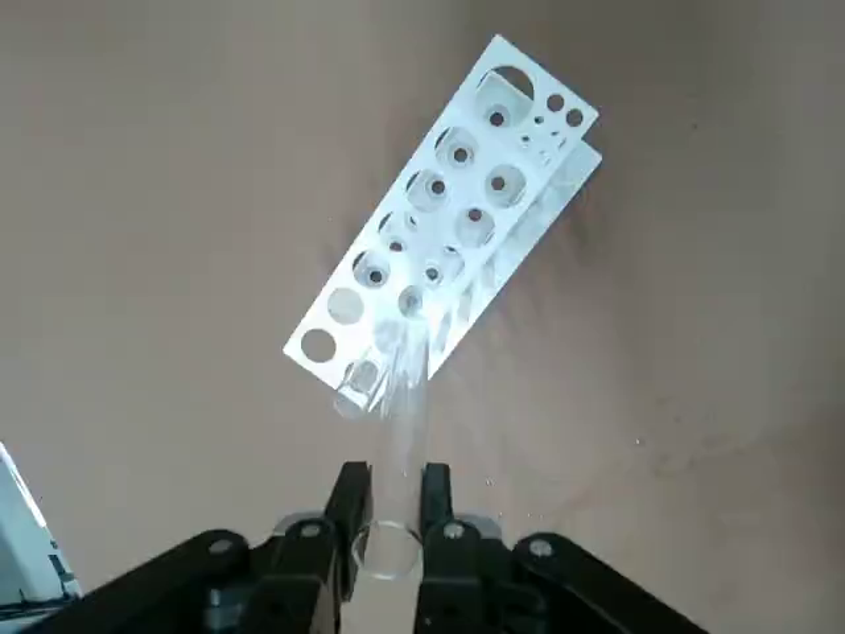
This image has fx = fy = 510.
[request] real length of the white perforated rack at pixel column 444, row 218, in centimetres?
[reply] 22.2
